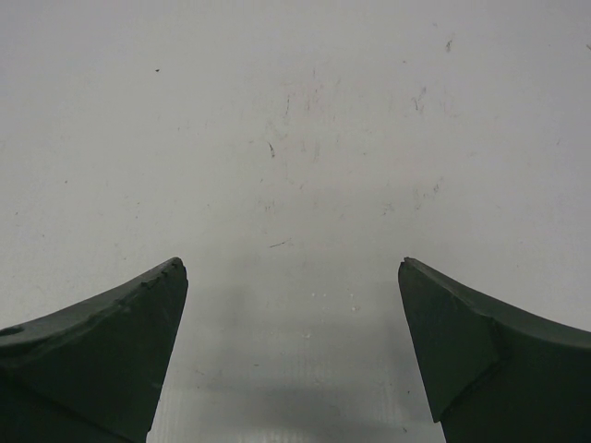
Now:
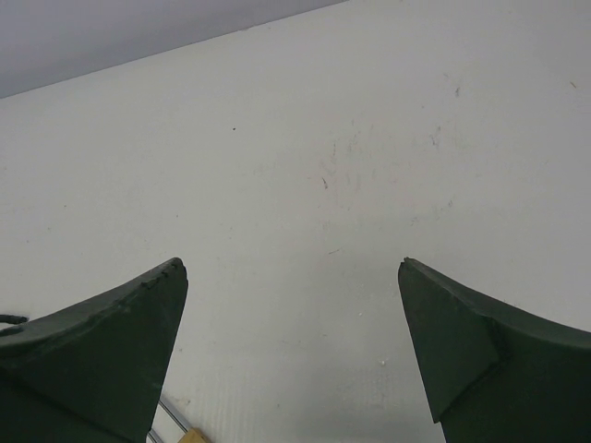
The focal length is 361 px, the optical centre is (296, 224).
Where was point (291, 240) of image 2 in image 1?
[220, 224]
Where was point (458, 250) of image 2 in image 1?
[445, 251]
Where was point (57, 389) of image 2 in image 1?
on the gripper
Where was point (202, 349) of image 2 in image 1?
hidden
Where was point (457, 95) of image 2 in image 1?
[448, 50]
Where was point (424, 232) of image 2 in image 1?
[400, 223]
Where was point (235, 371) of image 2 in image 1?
hidden
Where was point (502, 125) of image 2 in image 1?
[504, 91]
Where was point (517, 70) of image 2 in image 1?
[522, 26]
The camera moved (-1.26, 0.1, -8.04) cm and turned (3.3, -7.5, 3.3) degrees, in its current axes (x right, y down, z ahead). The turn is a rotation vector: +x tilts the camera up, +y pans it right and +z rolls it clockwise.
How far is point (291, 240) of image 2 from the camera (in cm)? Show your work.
Same point in image 1: (220, 224)
Lens distortion: small
Corrected for the turn = (220, 224) rotated by (-3.3, 7.5, -3.3) degrees = (269, 248)
Disparity in x = 269 − 291 = -22 px
Pixels from centre = 269 − 296 = -27 px
Depth = (focal length × move right − pixels from centre × move ahead) ÷ disparity = (361 × (-1.26) − (-27) × (-8.04)) ÷ (-22) = (-454.86 − 217.08) ÷ (-22) = -671.94 ÷ (-22) = 30.5 cm
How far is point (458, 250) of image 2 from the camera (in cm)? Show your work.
Same point in image 1: (445, 251)
Lens distortion: small
Corrected for the turn = (445, 251) rotated by (-3.3, 7.5, -3.3) degrees = (507, 264)
Disparity in x = 507 − 458 = 49 px
Pixels from centre = 507 − 296 = 211 px
Depth = (focal length × move right − pixels from centre × move ahead) ÷ disparity = (361 × (-1.26) − 211 × (-8.04)) ÷ 49 = (-454.86 − (-1696.44)) ÷ 49 = 1241.58 ÷ 49 = 25.3 cm
